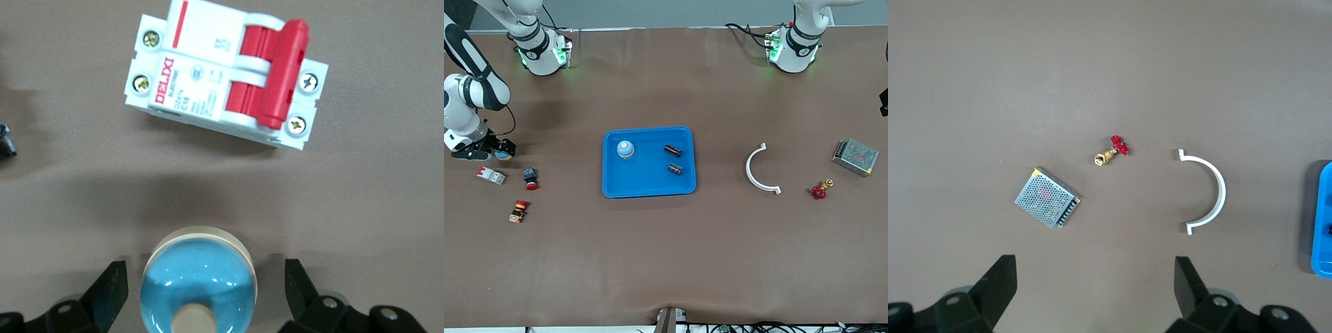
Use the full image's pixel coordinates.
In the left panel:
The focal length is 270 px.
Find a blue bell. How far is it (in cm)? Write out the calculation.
Location: (199, 281)
Endpoints: (142, 279), (256, 279)
Size in the image = 256 - 142 = 114 px
True size ≈ 5.7 cm
Depth = focal length * true size / size in the image = 270 * 5.7 / 114 = 13.5 cm
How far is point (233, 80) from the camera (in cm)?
8.3
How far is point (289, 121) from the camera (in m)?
0.105
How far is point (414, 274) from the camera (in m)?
0.157
